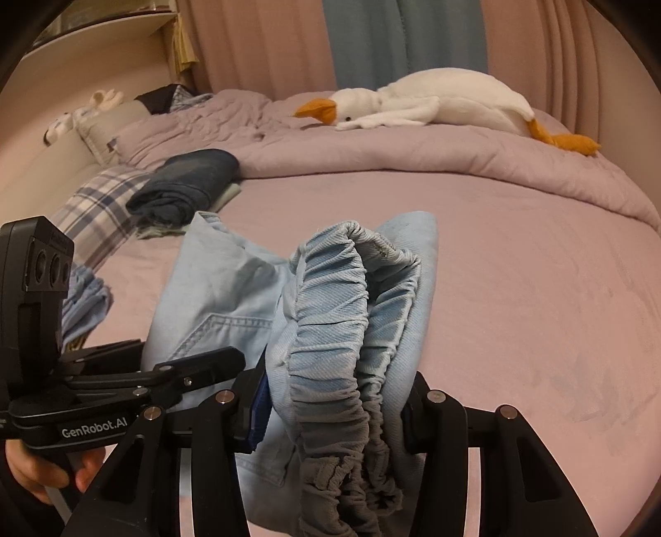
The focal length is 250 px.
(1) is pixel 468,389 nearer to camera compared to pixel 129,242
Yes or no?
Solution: Yes.
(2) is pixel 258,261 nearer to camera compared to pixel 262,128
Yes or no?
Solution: Yes.
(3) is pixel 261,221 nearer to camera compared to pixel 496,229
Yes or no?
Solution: No.
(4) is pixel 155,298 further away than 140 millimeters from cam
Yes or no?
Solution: Yes.
